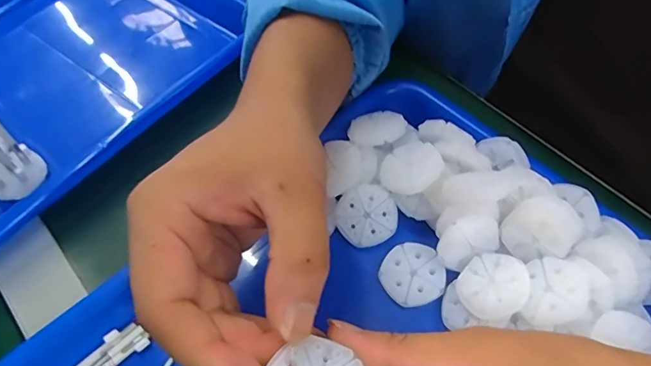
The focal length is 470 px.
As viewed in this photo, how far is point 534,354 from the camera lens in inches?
6.51

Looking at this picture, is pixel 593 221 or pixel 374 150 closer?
pixel 593 221

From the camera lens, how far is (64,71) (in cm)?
40.4

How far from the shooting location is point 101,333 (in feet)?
0.885

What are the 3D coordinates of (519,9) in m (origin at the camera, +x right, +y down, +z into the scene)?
(0.114, -0.101, 0.273)

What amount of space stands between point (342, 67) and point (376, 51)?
0.092 ft

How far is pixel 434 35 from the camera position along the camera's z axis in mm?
355

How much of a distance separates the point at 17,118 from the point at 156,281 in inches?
11.40

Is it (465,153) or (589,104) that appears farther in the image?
(589,104)

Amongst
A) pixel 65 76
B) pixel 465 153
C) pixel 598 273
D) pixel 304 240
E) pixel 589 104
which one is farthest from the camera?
pixel 65 76

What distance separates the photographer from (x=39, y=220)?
325mm

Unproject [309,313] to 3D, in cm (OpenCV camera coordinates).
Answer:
(-0.6, 4.8, 17.3)

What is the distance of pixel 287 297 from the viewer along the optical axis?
0.170m

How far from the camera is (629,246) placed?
0.236 metres

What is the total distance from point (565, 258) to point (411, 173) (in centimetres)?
9.8

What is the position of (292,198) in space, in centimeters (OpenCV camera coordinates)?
(-1.3, 0.6, 18.6)

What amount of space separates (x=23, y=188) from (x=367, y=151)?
23.4 cm

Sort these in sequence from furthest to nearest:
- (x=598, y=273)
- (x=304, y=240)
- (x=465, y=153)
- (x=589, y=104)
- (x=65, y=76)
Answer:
(x=65, y=76) → (x=589, y=104) → (x=465, y=153) → (x=598, y=273) → (x=304, y=240)

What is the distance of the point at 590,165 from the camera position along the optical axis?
332mm

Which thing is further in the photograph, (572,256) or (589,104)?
(589,104)

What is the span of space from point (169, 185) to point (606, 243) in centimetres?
22.1

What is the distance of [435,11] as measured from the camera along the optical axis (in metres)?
0.338

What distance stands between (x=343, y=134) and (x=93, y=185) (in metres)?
0.181
